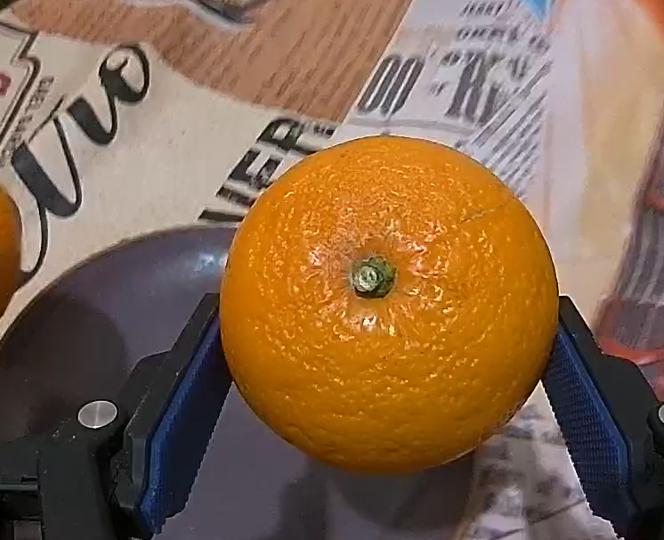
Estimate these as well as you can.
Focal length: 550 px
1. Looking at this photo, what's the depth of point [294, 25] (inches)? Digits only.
14.5
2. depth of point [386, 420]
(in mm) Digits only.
84
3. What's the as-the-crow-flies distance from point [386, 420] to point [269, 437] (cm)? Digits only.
13.3
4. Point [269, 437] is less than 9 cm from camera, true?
Nope
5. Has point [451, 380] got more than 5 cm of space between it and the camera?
Yep
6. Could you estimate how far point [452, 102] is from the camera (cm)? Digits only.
30.4
